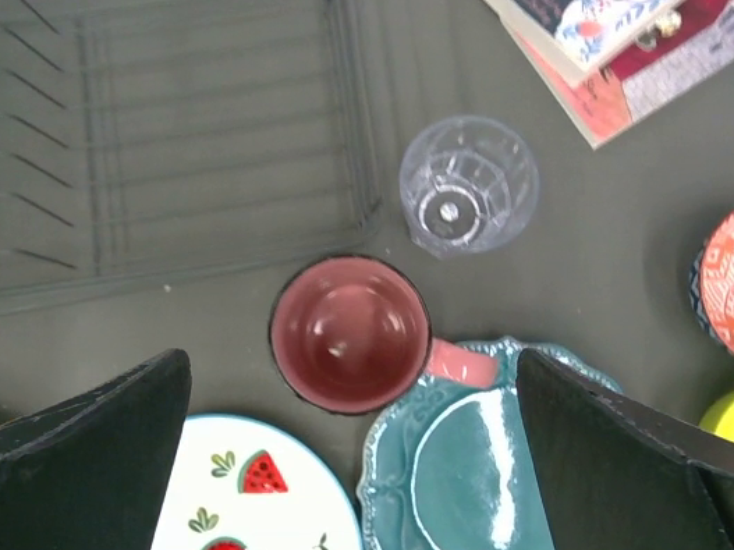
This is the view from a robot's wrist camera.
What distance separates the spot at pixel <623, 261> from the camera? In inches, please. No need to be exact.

The spot at pixel <623, 261> sits 16 inches from the camera.

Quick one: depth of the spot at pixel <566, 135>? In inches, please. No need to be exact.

The spot at pixel <566, 135> sits 17 inches from the camera.

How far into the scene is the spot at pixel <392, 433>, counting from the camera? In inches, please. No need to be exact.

The spot at pixel <392, 433> appears at a camera distance of 15 inches.

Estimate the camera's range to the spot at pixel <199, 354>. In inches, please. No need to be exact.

The distance between the lens and the spot at pixel <199, 354> is 16 inches.

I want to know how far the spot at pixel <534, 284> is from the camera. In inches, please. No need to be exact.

Relative to the camera, the spot at pixel <534, 284> sits at a depth of 16 inches.

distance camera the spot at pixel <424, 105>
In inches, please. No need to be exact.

Relative to the camera, the spot at pixel <424, 105> sits at a depth of 17 inches.

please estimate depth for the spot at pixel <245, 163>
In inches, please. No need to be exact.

The spot at pixel <245, 163> appears at a camera distance of 17 inches.

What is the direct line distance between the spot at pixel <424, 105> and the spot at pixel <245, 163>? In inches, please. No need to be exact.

Going straight from the spot at pixel <424, 105> to the spot at pixel <245, 163> covers 6 inches.

